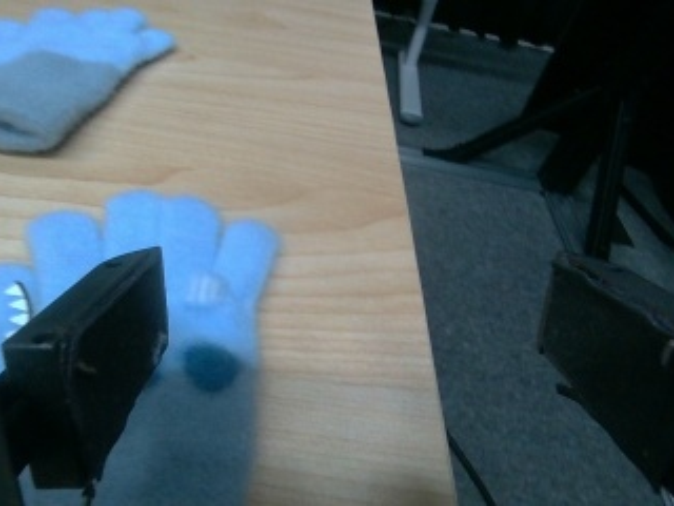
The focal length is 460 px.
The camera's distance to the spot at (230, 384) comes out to 4 in.
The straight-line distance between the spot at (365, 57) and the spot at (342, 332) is 8 in.
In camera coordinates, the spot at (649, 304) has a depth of 3 in.
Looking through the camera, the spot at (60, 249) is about 5 in away.
